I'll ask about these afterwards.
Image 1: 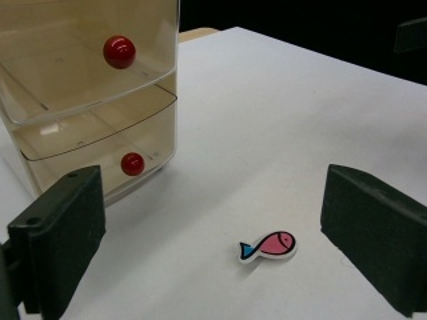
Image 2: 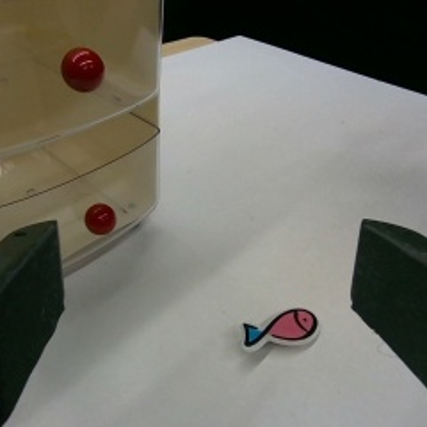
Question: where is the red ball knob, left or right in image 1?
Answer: Left

